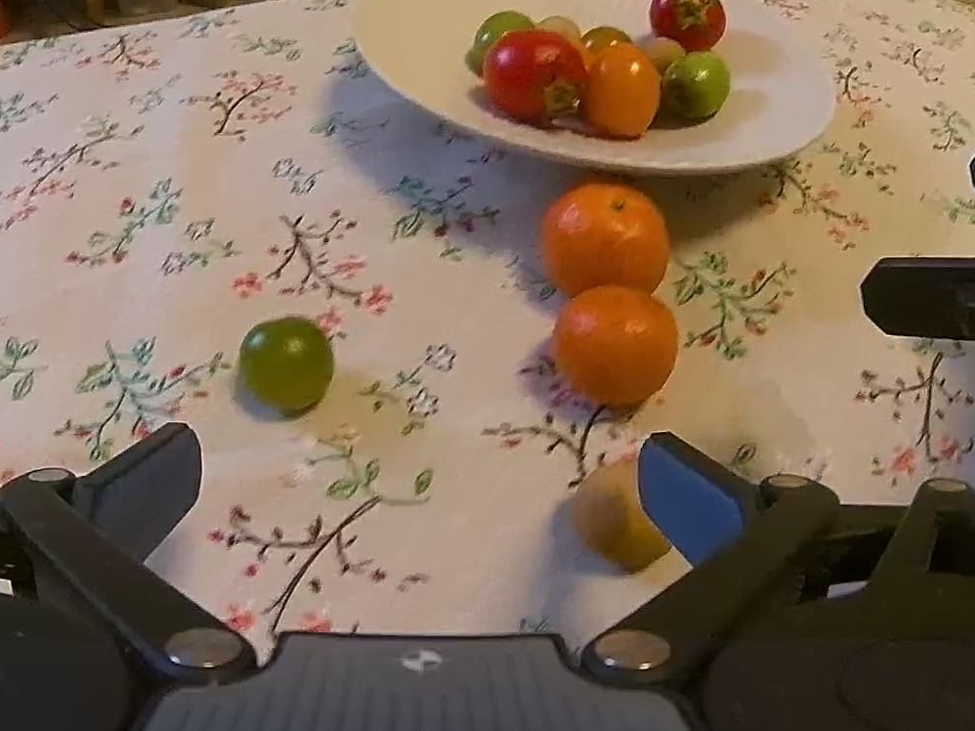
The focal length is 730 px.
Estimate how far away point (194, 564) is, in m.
0.18
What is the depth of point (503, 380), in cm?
21.9
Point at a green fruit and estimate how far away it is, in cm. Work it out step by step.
Position in the image: (286, 357)
Edges: (272, 321), (302, 411)
Size in pixels = sqrt((302 - 272)^2 + (411 - 321)^2) = 95 px
Actual size ≈ 2.7 cm
Distance from the camera = focal length * actual size / size in pixels = 730 * 2.7 / 95 = 20.7 cm
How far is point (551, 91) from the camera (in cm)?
26.2
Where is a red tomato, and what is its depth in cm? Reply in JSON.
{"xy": [688, 13], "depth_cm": 30.1}
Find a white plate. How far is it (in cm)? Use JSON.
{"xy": [417, 21], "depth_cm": 32.0}
